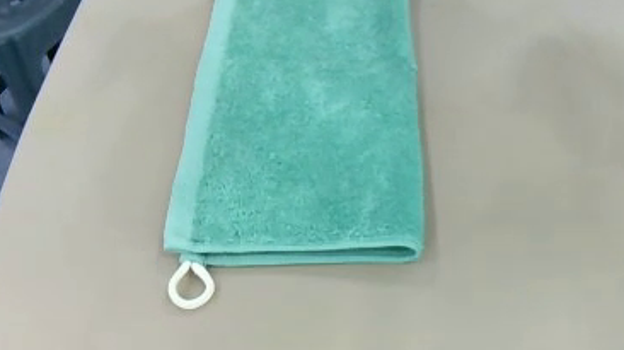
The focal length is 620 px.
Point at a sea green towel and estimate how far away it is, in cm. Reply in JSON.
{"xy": [300, 169], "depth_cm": 42.7}
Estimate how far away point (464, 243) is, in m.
0.414
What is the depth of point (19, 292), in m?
0.378
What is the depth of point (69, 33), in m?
0.493
